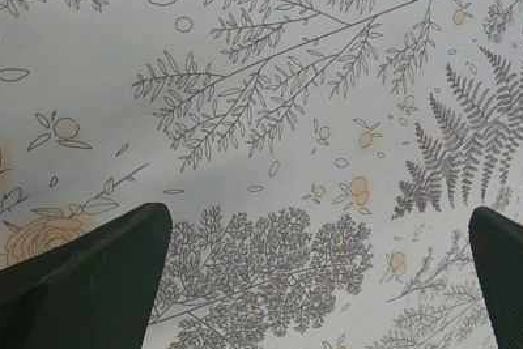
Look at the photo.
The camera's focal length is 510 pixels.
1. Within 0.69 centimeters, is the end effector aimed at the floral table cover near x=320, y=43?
No
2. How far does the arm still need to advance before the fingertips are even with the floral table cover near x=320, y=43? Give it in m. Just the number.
0.101
